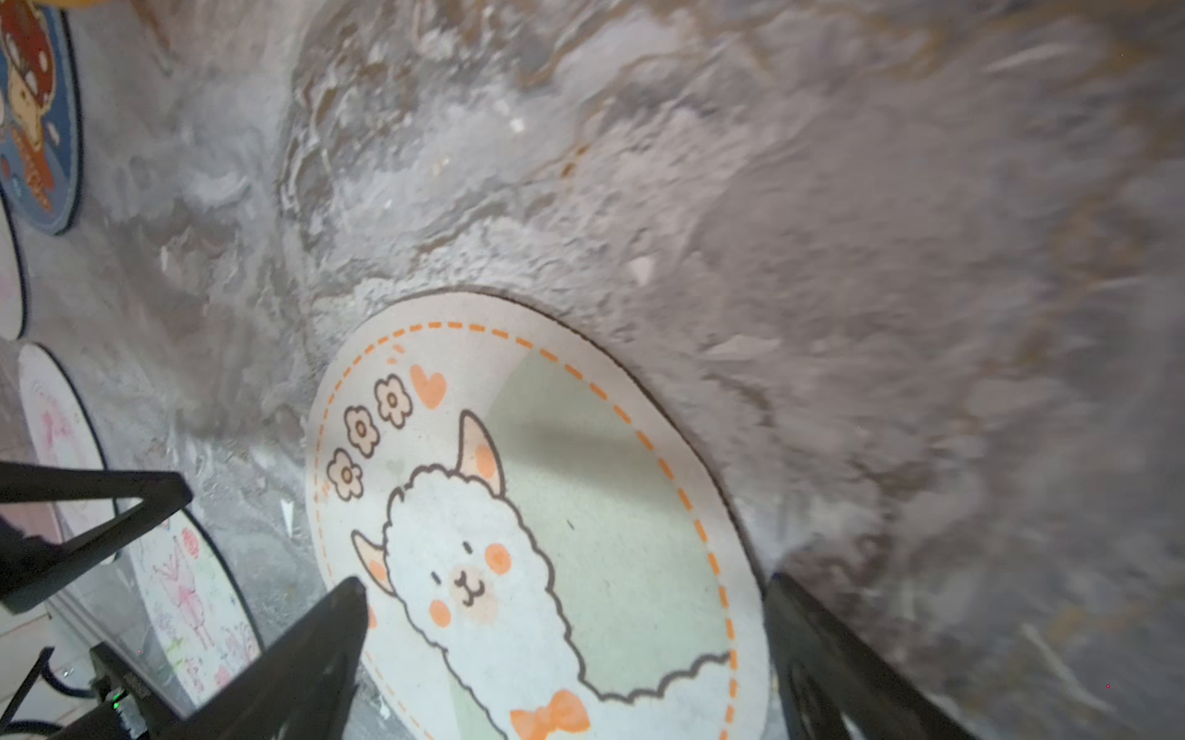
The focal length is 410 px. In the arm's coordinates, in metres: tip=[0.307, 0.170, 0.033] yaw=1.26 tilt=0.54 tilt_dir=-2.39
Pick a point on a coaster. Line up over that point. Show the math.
Coaster: at (512, 497)
Spot straight below the gripper: (614, 542)
Gap right in the picture ≈ -0.034 m
Gap up in the picture ≈ 0.005 m
Picture right, in the arm's axes = (cos(yaw), sin(yaw)) = (cos(1.26), sin(1.26)) = (0.306, 0.952)
Picture up, in the arm's axes = (-sin(yaw), cos(yaw)) = (-0.952, 0.306)
Move = gap right * picture right + gap up * picture up = -0.034 * (0.306, 0.952) + 0.005 * (-0.952, 0.306) = (-0.015, -0.031) m
New position = tip + move = (0.307, 0.170) + (-0.015, -0.031) = (0.292, 0.139) m
Distance to move = sqrt((-0.015)^2 + (-0.031)^2) = 0.034 m
Already lined up (within 0.02 m)? 0.034 >= 0.02, so no
